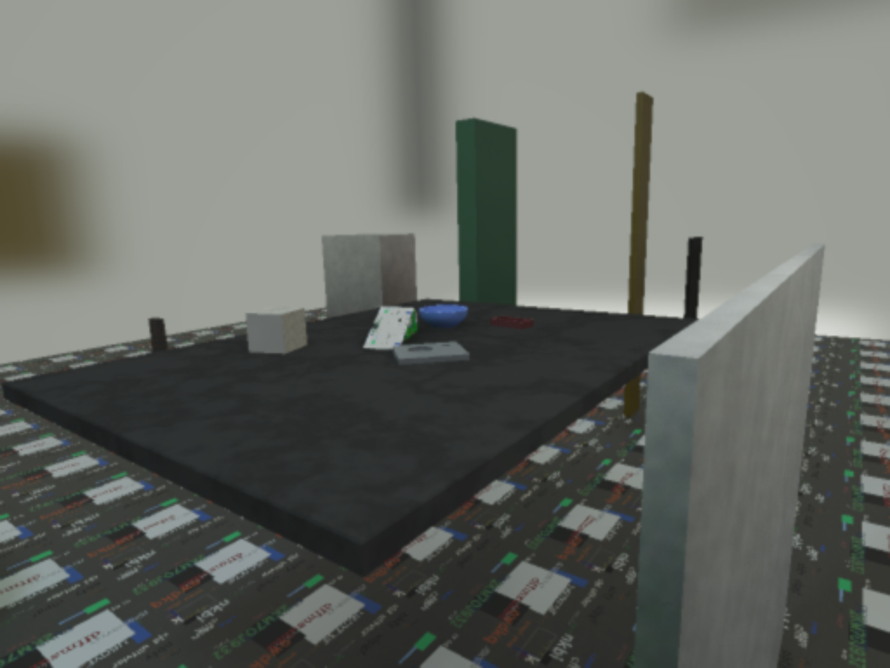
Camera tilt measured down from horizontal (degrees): 11
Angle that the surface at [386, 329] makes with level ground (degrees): 26
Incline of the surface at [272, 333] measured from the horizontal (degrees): 90
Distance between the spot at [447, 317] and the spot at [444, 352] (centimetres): 24.8
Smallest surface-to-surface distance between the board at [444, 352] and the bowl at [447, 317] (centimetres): 16.5
